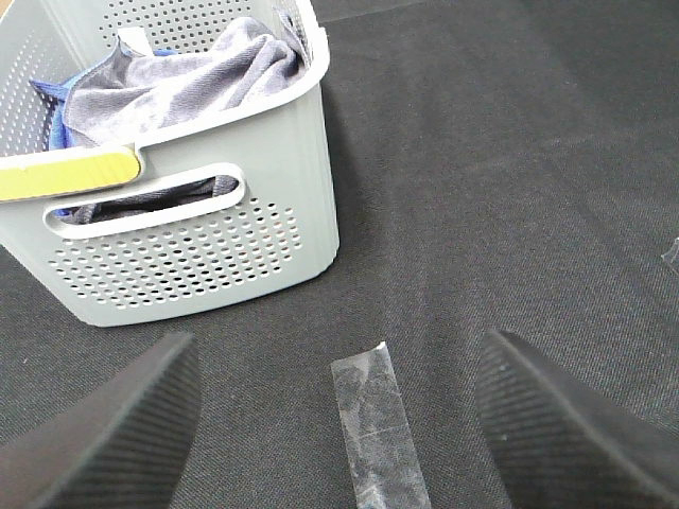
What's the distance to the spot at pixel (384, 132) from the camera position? 55.0 cm
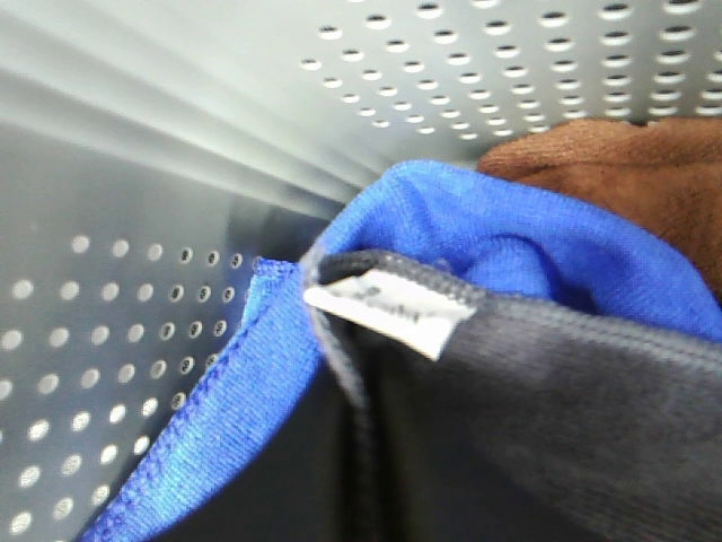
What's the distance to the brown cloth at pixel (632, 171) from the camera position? 14.9 cm
